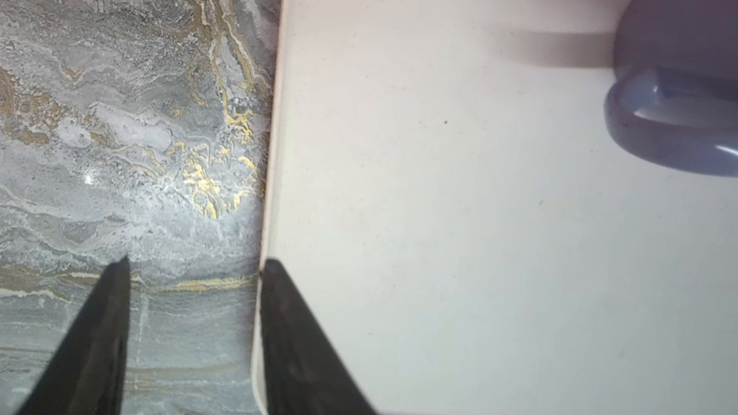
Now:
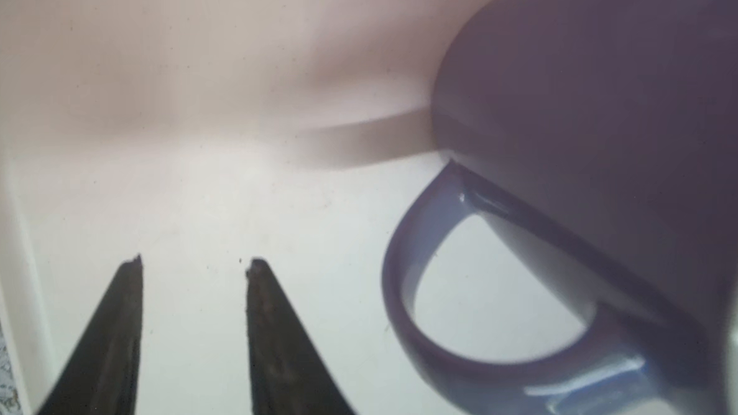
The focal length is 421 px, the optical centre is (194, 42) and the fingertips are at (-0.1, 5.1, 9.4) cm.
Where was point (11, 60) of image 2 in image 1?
out of view
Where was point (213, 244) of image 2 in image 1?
[429, 104]
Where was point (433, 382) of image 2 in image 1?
[651, 148]
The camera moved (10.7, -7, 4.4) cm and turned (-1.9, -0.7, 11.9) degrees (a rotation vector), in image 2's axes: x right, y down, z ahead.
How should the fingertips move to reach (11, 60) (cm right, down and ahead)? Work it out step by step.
In image 1: out of view, so can't triangulate
Depth: about 13.8 cm
Right of the camera = (x - centre x) * depth / focal length = (11 - 194) * 13.8 / 421 = -6.0 cm
Down from the camera = (y - centre y) * depth / focal length = (60 - 42) * 13.8 / 421 = 0.6 cm
From the fingertips = (right, down, depth) - fingertips = (-6.0, 0.6, 13.8) - (-0.1, 5.1, 9.4) = (-5.9, -4.5, 4.4) cm
Between the fingers? no
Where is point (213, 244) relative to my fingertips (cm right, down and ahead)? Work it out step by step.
In image 1: (429, 104)
Lens distortion: small
Without the rotation = (429, 104) rotated by (1.9, 0.7, -11.9) degrees = (442, 40)
Disparity in x = 442 - 213 = 229 px
Pixels from centre = 442 - 194 = 248 px
Depth = (focal length * move right - pixels from centre * move ahead) / disparity = (421 * 10.7 - 248 * 4.4) / 229 = (4504.7 - 1091.2) / 229 = 3413.5 / 229 = 14.9 cm
Right of the camera: about 0.7 cm
Down from the camera: about 6.7 cm
From the fingertips = (right, down, depth) - fingertips = (0.7, 6.7, 14.9) - (-0.1, 5.1, 9.4) = (0.8, 1.6, 5.5) cm
Between the fingers? no
